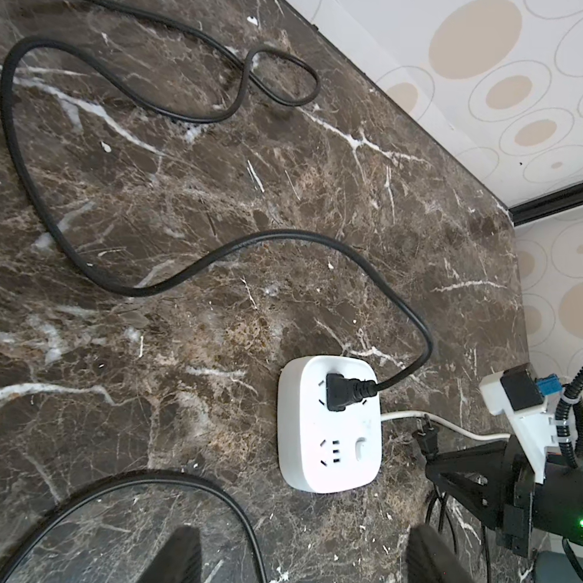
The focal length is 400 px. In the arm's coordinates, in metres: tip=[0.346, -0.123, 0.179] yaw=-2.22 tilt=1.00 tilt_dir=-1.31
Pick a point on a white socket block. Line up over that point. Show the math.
White socket block: at (327, 443)
Spot straight below the gripper: (90, 488)
Error right in the picture ≈ 0.156 m
Error up in the picture ≈ 0.019 m
Picture right, in the arm's axes = (cos(yaw), sin(yaw)) = (cos(-2.22), sin(-2.22)) = (-0.605, -0.797)
Picture up, in the arm's axes = (-sin(yaw), cos(yaw)) = (0.797, -0.605)
Move = error right * picture right + error up * picture up = 0.156 * (-0.605, -0.797) + 0.019 * (0.797, -0.605) = (-0.079, -0.136) m
Goal = tip + move = (0.346, -0.123) + (-0.079, -0.136) = (0.267, -0.259) m
Distance to move = sqrt((-0.079)^2 + (-0.136)^2) = 0.157 m
Lined up to begin with (within 0.02 m)? 0.157 >= 0.02, so no
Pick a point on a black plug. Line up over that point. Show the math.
Black plug: at (347, 391)
Spot straight below the gripper: (90, 488)
Error right in the picture ≈ 0.170 m
Error up in the picture ≈ 0.056 m
Picture right, in the arm's axes = (cos(yaw), sin(yaw)) = (cos(-2.22), sin(-2.22)) = (-0.605, -0.797)
Picture up, in the arm's axes = (-sin(yaw), cos(yaw)) = (0.797, -0.605)
Move = error right * picture right + error up * picture up = 0.170 * (-0.605, -0.797) + 0.056 * (0.797, -0.605) = (-0.058, -0.169) m
Goal = tip + move = (0.346, -0.123) + (-0.058, -0.169) = (0.288, -0.292) m
Distance to move = sqrt((-0.058)^2 + (-0.169)^2) = 0.179 m
Lined up to begin with (within 0.02 m)? 0.179 >= 0.02, so no
